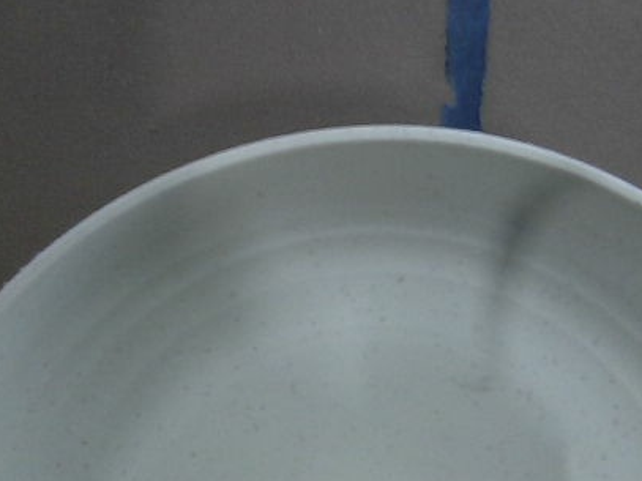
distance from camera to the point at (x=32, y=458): 0.15 meters
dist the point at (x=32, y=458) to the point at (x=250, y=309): 0.05 meters
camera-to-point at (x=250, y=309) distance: 0.16 meters
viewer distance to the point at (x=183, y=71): 0.17 meters
